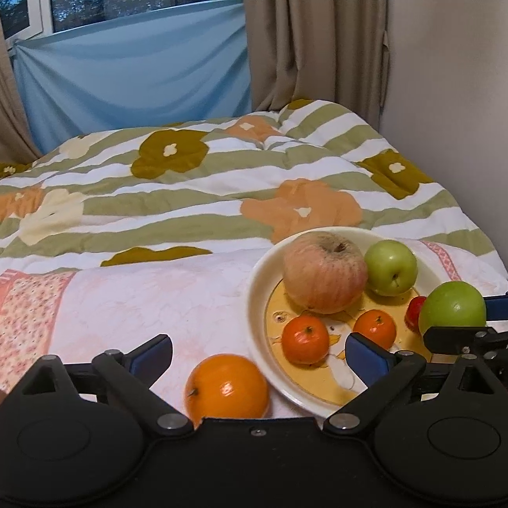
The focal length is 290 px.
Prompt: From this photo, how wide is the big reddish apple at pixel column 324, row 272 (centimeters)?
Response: 6.8 cm

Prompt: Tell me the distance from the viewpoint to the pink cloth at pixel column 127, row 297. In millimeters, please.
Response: 281 mm

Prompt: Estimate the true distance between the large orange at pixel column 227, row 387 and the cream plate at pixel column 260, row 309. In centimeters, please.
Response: 9.5 cm

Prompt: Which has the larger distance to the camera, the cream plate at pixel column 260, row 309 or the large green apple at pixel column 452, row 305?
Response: the cream plate

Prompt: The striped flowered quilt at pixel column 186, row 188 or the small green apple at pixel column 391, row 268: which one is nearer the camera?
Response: the small green apple

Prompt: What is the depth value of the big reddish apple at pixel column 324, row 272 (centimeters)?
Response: 21.4 cm

